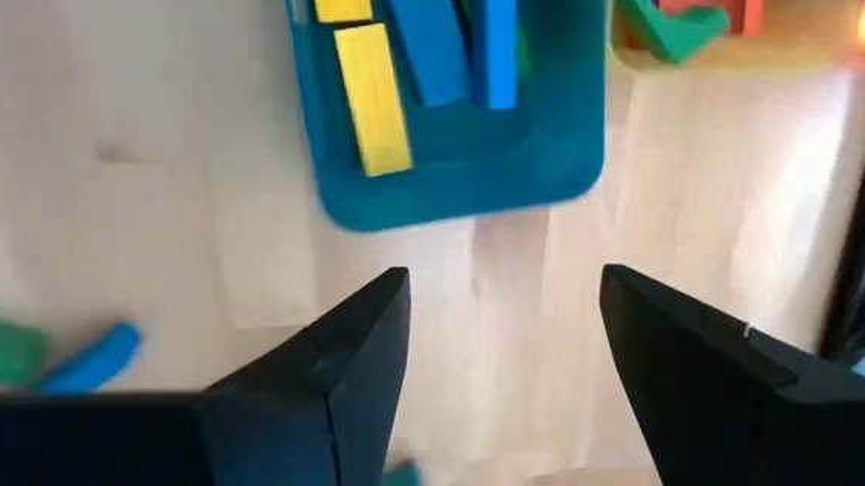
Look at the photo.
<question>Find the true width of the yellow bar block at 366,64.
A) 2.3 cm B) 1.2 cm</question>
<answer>A</answer>
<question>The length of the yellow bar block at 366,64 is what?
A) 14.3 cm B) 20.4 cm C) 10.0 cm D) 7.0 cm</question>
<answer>D</answer>
